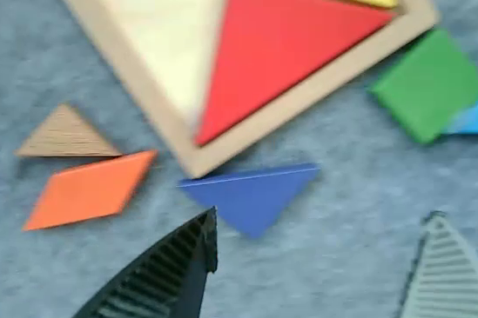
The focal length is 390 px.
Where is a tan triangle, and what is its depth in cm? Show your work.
Pixel: (67, 133)
Edge pixels: (69, 105), (69, 156)
Size in pixels = 156 − 105 = 51 px
Actual size ≈ 2.3 cm
Distance = focal length × actual size ÷ size in pixels = 390 × 2.3 ÷ 51 = 17.6 cm
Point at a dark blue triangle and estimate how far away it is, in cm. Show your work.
Pixel: (252, 199)
Edge pixels: (247, 171), (256, 237)
Size in pixels = √((256 − 247)² + (237 − 171)²) = 67 px
Actual size ≈ 3.2 cm
Distance = focal length × actual size ÷ size in pixels = 390 × 3.2 ÷ 67 = 18.6 cm
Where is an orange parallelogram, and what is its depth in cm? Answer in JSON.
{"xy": [90, 189], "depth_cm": 18.5}
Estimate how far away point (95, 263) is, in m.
0.21
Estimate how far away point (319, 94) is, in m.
0.17
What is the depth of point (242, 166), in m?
0.19
